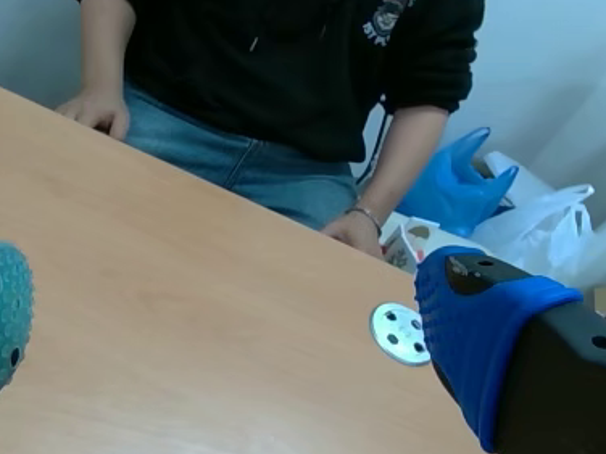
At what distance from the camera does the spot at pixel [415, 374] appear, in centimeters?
60.7cm.
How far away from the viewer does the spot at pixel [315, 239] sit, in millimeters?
687mm.
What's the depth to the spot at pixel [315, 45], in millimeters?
901mm.
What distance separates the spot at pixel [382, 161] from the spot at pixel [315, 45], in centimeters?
20.9cm.
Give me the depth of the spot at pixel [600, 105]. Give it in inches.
87.3in.
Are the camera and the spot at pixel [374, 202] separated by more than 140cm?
No.
